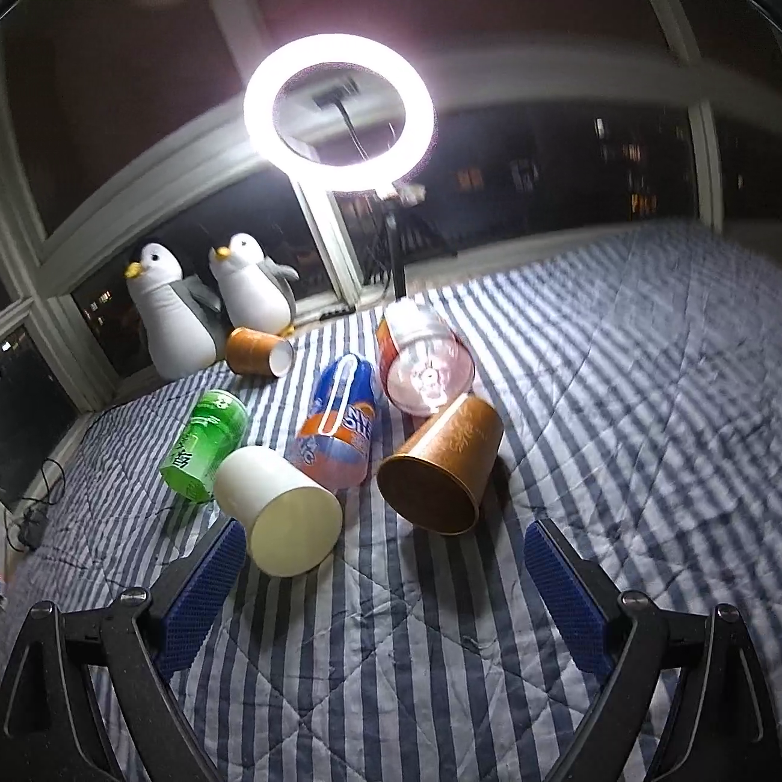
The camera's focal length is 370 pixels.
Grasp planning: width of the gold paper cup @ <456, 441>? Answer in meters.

0.060 meters.

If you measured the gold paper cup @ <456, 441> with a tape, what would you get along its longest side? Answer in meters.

0.098 meters.

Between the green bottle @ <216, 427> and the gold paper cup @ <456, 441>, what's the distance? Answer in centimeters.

26.8 centimeters.

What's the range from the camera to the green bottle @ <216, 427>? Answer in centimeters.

37.3 centimeters.

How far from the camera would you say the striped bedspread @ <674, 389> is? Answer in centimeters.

26.0 centimeters.

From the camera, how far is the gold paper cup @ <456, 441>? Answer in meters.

0.230 meters.

